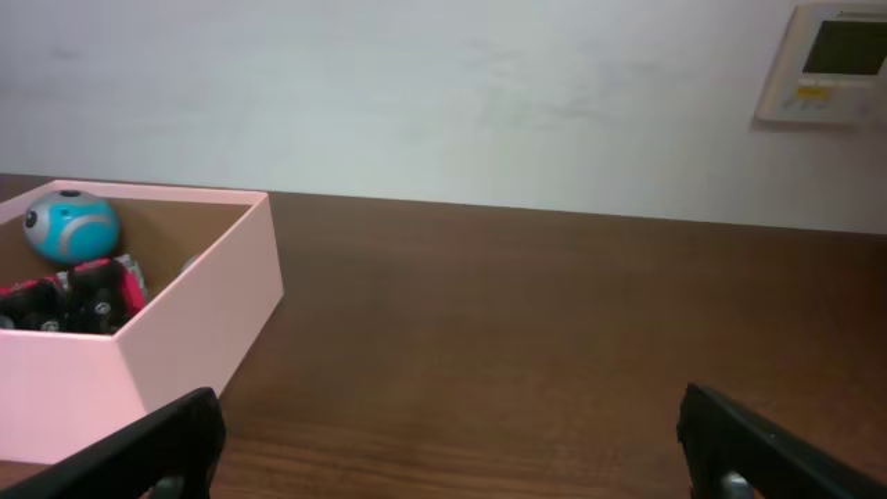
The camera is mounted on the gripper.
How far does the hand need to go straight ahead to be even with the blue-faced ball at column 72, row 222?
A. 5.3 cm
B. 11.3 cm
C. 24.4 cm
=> C. 24.4 cm
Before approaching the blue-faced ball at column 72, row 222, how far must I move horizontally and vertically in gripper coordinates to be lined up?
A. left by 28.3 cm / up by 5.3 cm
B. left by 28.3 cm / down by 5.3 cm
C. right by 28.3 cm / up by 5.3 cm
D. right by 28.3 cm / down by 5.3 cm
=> B. left by 28.3 cm / down by 5.3 cm
